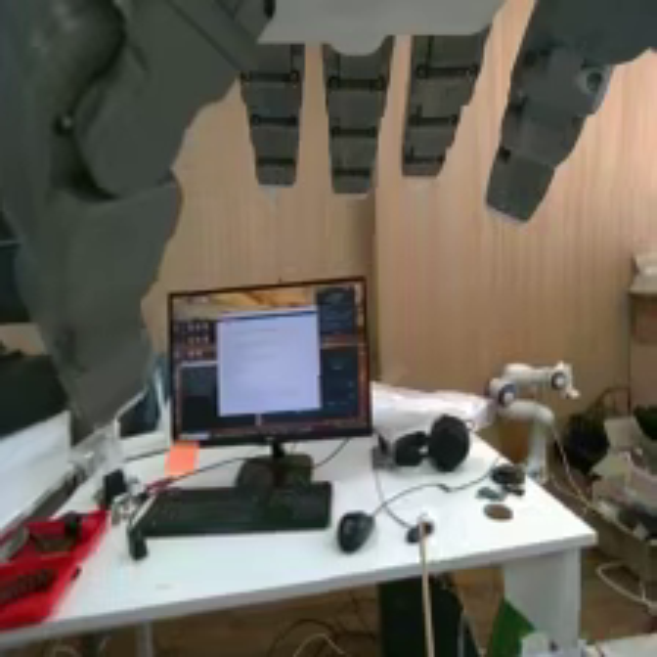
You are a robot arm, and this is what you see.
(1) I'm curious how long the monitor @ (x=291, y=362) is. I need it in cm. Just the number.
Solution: 52.5
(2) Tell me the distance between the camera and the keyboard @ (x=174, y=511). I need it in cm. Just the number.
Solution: 92.5
